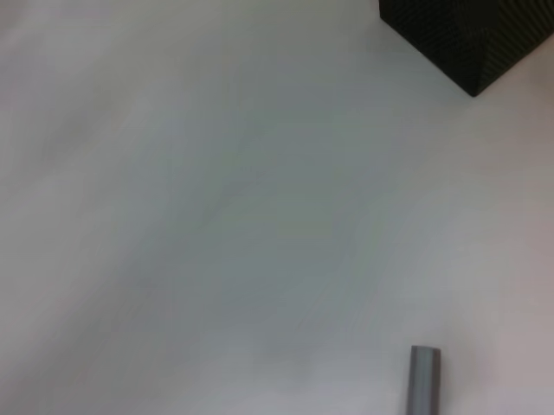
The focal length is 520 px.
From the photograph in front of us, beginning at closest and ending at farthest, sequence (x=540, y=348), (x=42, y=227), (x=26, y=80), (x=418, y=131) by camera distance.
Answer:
(x=540, y=348) < (x=418, y=131) < (x=42, y=227) < (x=26, y=80)

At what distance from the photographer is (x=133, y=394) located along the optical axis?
0.258 metres

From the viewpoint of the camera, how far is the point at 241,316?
25.7 centimetres

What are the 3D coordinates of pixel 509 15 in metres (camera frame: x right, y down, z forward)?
(0.090, -0.077, 0.211)

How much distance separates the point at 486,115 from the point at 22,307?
0.262 metres

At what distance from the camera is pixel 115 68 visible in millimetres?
319

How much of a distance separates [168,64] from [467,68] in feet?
0.551

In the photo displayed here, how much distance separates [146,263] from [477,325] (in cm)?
16.5

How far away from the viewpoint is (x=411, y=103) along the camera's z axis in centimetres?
27.1

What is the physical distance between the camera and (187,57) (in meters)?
0.310

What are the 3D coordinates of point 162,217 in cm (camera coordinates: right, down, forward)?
(-6.5, 0.5, 28.3)

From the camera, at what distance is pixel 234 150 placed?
286mm

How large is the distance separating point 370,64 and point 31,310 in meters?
0.225

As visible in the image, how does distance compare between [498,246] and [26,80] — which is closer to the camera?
[498,246]

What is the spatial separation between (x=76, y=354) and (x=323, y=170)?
15.8 centimetres

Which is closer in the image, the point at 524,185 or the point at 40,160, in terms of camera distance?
the point at 524,185

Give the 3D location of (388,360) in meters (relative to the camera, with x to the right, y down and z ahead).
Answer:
(0.047, 0.069, 0.237)

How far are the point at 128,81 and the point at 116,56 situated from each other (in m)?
0.021

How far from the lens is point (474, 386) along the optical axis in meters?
0.227

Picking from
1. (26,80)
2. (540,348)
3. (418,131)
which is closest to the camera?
(540,348)

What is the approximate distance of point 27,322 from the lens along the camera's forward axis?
0.925 ft

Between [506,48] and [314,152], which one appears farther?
[314,152]

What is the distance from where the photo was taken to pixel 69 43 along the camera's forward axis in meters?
0.333
